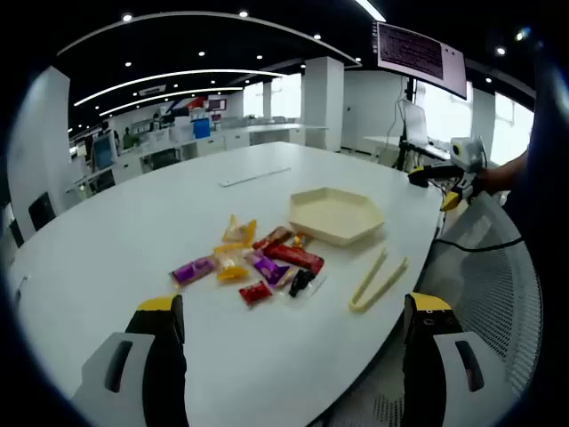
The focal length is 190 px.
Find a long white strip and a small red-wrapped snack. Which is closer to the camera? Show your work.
Long white strip: at (164, 95), depth ≈ 435.8 cm
Small red-wrapped snack: at (293, 255), depth ≈ 29.2 cm
Compare the depths: 29.2 < 435.8
Closer to the camera: small red-wrapped snack
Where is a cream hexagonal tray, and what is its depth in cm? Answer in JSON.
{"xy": [332, 215], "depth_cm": 42.1}
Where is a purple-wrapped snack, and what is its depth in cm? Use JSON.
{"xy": [194, 270], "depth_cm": 25.0}
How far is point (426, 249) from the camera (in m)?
0.31
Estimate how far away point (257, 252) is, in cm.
29.0
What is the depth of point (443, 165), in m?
0.32
